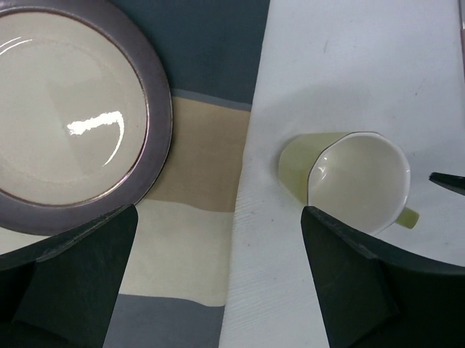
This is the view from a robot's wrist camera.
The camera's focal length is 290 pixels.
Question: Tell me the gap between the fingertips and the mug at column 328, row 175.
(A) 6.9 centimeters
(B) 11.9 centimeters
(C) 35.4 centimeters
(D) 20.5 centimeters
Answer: D

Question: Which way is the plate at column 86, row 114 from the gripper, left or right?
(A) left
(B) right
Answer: A

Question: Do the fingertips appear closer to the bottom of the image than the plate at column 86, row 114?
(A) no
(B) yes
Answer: B

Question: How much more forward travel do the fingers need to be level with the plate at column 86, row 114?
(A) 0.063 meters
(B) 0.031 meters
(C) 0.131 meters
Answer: C

